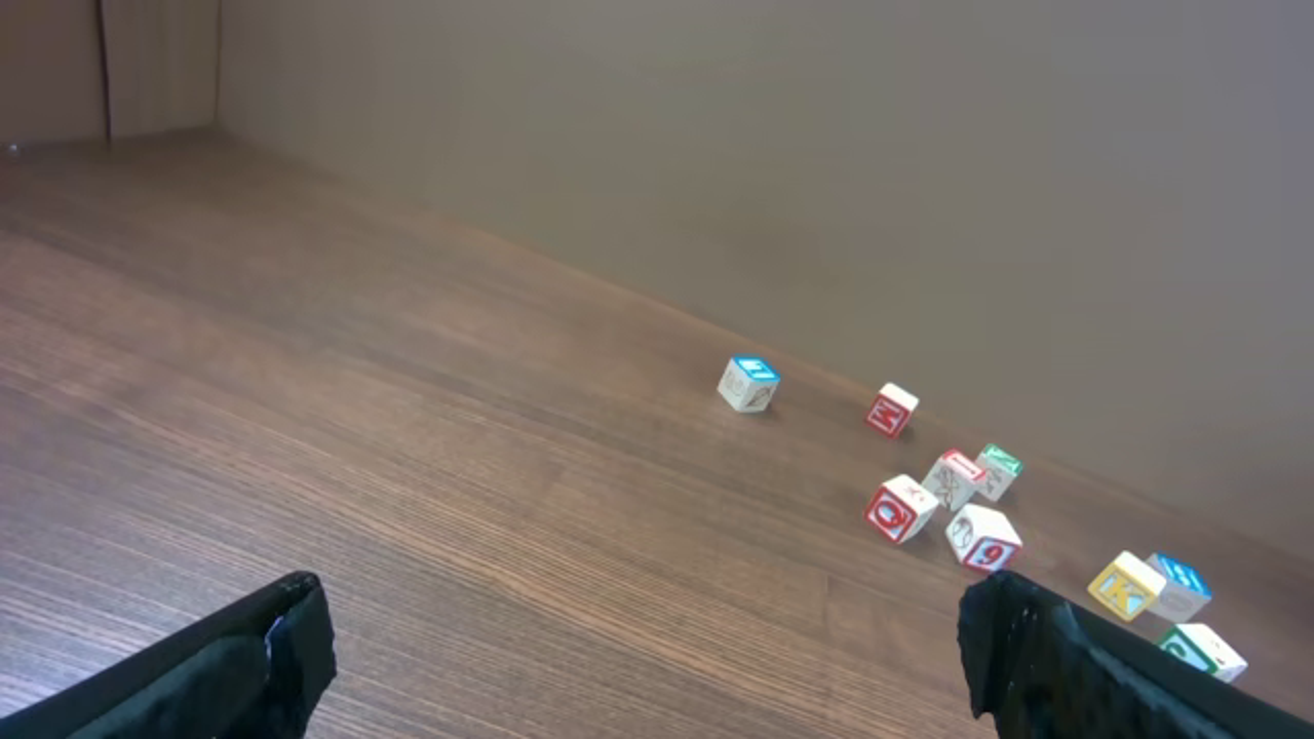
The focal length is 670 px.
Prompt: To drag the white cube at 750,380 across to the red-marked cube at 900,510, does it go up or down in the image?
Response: Down.

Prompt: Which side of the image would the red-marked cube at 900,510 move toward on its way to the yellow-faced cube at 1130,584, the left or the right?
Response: Right.

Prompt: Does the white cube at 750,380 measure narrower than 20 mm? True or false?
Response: False.

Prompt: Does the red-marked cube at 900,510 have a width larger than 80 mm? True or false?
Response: False.

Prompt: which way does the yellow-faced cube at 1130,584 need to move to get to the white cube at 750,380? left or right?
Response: Left.

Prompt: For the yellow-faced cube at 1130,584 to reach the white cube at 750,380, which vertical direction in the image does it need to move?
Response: Up.

